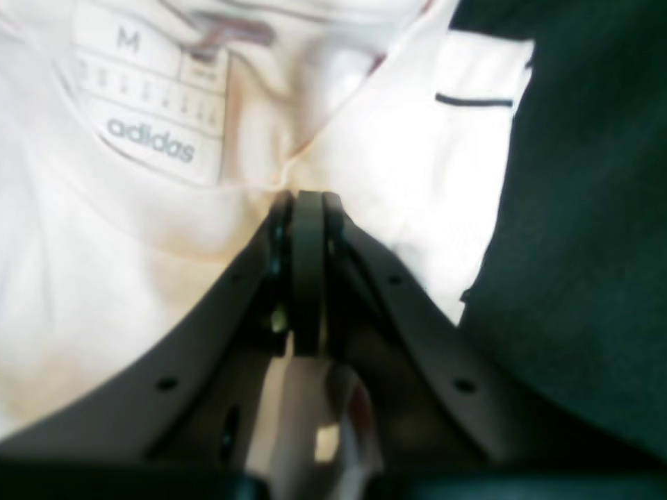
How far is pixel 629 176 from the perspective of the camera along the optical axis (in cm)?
11.2

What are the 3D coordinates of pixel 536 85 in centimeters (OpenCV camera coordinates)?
(6.0, -4.9, 11.6)

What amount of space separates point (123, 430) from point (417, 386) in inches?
1.71

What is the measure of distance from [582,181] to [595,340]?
1.84 inches

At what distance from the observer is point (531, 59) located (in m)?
0.116

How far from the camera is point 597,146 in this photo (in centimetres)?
11.4

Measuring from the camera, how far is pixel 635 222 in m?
0.112

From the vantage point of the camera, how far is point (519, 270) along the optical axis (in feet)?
0.389

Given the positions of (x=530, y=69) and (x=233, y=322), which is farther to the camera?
(x=530, y=69)

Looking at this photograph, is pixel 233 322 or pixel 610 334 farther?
pixel 610 334

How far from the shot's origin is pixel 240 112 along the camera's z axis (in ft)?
0.414

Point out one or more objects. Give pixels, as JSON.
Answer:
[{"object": "printed size label", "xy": [153, 126]}]

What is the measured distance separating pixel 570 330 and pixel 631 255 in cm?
2.7

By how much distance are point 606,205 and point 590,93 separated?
0.033m

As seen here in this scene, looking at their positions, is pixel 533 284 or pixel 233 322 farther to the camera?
pixel 533 284

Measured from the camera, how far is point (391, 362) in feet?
0.235

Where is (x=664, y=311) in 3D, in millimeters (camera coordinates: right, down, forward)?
(94, 17, 112)

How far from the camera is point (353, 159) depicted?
0.400ft
